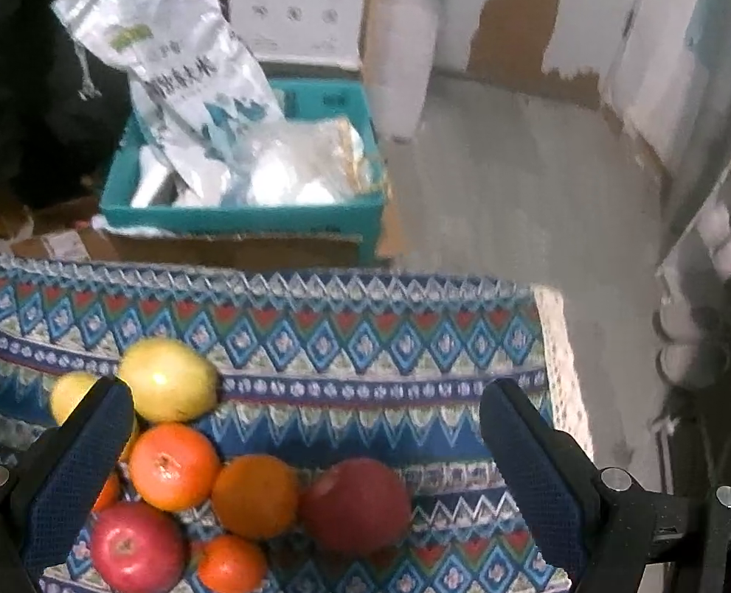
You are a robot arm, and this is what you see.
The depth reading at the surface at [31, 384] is 0.324 m.
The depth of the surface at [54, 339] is 0.350 m.
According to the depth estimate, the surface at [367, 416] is 0.371 m from the camera.
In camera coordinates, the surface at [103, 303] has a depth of 0.372 m.
